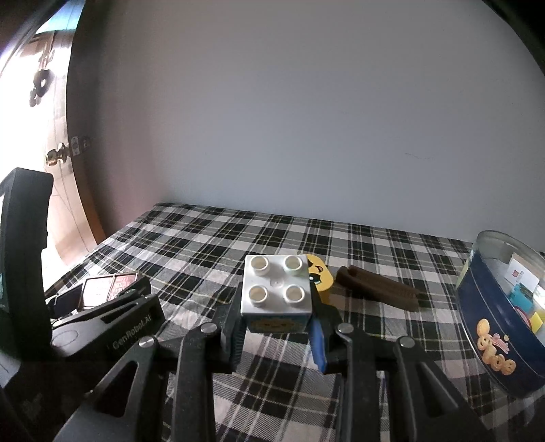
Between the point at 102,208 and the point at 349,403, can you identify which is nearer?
the point at 349,403

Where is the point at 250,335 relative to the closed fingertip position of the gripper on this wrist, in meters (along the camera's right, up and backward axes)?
(-0.023, -0.055, -0.043)

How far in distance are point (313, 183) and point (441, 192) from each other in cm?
23.5

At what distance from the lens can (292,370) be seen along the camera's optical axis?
142mm

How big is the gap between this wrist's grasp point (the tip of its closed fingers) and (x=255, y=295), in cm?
4.5

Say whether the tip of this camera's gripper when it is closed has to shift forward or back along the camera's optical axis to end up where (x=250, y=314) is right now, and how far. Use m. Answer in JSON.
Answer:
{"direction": "back", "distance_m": 0.045}

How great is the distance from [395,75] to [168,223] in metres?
0.474

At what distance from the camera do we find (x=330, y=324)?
0.079 metres

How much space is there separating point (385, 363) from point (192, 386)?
0.068m

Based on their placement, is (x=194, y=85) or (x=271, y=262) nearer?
(x=271, y=262)

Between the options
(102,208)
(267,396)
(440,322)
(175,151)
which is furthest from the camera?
(102,208)

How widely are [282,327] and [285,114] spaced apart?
0.315 m

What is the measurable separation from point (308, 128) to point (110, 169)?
1.922ft

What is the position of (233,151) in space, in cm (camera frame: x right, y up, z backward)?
(-7.5, 15.2, -35.6)

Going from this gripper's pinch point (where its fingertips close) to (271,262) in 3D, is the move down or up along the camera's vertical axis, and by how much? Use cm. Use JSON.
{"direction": "up", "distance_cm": 2.3}

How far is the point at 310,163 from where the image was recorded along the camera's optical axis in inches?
12.90

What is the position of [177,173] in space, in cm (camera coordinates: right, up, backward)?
(-21.3, 13.5, -41.4)

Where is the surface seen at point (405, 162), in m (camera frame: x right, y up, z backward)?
(0.211, 0.116, -0.276)

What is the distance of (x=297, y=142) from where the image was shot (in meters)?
0.317

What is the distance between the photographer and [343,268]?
0.228m

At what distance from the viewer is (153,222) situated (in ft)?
1.211

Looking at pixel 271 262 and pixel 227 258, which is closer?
pixel 271 262

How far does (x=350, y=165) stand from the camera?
310 millimetres

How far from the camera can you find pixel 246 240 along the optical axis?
31.1 centimetres

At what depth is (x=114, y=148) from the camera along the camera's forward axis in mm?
433

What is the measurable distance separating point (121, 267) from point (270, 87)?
0.366 meters

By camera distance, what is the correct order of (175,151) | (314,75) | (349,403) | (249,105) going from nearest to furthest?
(349,403) → (314,75) → (249,105) → (175,151)
